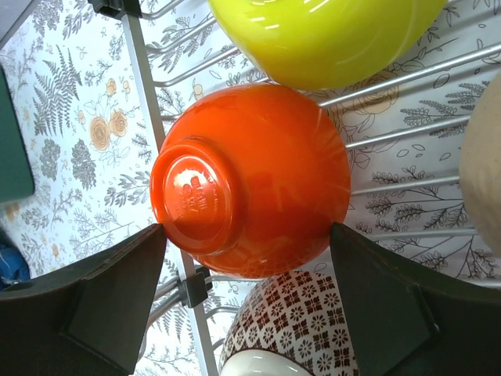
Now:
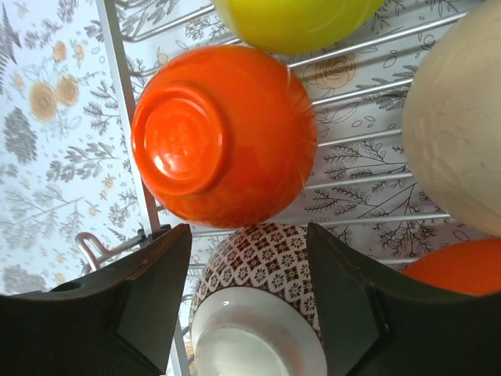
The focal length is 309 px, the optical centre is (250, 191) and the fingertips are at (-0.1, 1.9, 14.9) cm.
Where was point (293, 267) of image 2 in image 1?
[324, 332]
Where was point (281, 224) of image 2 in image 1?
[316, 273]
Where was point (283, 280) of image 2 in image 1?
[311, 349]
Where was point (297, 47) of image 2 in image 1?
[325, 82]
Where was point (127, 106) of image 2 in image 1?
[158, 148]
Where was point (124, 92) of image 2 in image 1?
[155, 134]
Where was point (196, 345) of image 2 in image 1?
out of view
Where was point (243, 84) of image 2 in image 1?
[257, 131]
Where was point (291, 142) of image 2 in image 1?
[319, 186]
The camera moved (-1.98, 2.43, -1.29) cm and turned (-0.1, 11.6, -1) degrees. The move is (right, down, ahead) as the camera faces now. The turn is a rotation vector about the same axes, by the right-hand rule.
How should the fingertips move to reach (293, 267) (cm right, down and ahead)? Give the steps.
In image 1: (324, 332)
Lens distortion: small
Without the rotation = (324, 332) rotated by (0.1, -11.6, 1) degrees = (258, 328)
Parallax in y = 328 - 267 = 61 px
Pixels from centre = 328 - 191 = 137 px
Depth = (focal length · move down - pixels from centre · move ahead) / parallax = (309 · 2.43 - 137 · (-1.29)) / 61 = (750.87 - (-176.73)) / 61 = 927.6 / 61 = 15.2 cm
Right of the camera = (x - centre x) · depth / focal length = (293 - 250) · 15.2 / 309 = 2.1 cm
Down from the camera = (y - centre y) · depth / focal length = (267 - 191) · 15.2 / 309 = 3.7 cm
Offset = (right, down, depth) - fingertips = (2.1, 3.7, 15.2) - (-0.1, 1.9, 14.9) = (2.2, 1.8, 0.3) cm
Between the fingers? maybe
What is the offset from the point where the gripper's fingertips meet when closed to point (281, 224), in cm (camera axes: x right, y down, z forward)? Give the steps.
In image 1: (316, 273)
Lens distortion: small
Without the rotation = (316, 273) rotated by (0.1, -11.6, 1) degrees = (251, 271)
Parallax in y = 271 - 224 = 47 px
Pixels from centre = 271 - 191 = 80 px
Depth = (focal length · move down - pixels from centre · move ahead) / parallax = (309 · 2.43 - 80 · (-1.29)) / 47 = (750.87 - (-103.2)) / 47 = 854.07 / 47 = 18.2 cm
Right of the camera = (x - centre x) · depth / focal length = (281 - 250) · 18.2 / 309 = 1.8 cm
Down from the camera = (y - centre y) · depth / focal length = (224 - 191) · 18.2 / 309 = 1.9 cm
Offset = (right, down, depth) - fingertips = (1.8, 1.9, 18.2) - (-0.1, 1.9, 14.9) = (1.9, 0.0, 3.3) cm
Between the fingers? no
